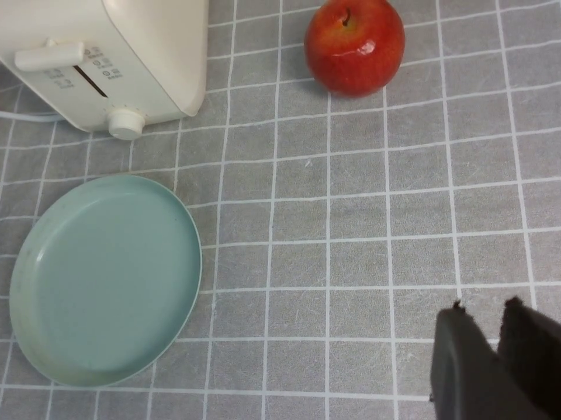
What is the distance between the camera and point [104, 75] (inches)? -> I'd estimate 16.4 in.
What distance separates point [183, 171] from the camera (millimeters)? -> I'd estimate 489 mm.
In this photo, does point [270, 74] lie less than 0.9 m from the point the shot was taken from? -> Yes.
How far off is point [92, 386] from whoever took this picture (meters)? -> Close to 0.426 m.
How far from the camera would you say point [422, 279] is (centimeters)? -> It's about 39.2 cm away.
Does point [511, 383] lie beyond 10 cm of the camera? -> No.
